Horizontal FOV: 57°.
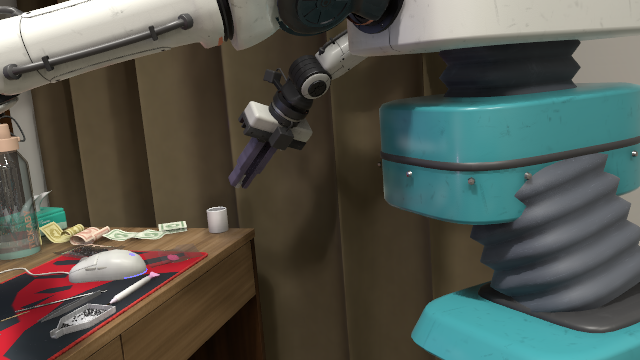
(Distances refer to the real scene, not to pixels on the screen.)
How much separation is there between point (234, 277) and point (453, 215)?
665 millimetres

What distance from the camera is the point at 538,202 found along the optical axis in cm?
55.1

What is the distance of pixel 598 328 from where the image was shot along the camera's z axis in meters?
0.51

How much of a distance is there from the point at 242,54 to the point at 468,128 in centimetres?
81.1

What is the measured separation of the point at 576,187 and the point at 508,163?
3.17 inches

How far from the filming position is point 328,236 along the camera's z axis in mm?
1304

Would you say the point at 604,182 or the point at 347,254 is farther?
the point at 347,254

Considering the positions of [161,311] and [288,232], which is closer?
[161,311]

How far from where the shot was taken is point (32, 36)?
45.8 centimetres

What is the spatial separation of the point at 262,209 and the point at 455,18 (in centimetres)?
89.3

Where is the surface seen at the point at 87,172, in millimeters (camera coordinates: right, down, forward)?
(-551, -18, 1385)

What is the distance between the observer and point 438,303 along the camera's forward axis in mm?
621

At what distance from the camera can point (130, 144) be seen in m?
1.44

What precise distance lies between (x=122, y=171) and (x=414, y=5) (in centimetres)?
110.3

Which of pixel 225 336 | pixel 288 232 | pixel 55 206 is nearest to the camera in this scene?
pixel 225 336

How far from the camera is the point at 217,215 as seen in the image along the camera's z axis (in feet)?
3.93

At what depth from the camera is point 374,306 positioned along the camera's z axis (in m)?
1.32

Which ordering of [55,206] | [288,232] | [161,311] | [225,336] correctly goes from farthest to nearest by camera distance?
[55,206] → [288,232] → [225,336] → [161,311]

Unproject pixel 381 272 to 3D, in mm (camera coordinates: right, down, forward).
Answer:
(138, 207, 1311)

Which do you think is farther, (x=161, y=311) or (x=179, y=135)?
(x=179, y=135)

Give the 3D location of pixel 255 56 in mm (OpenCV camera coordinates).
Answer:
(-141, -270, 1279)

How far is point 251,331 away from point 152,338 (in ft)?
1.34

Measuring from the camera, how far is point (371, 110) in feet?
4.09
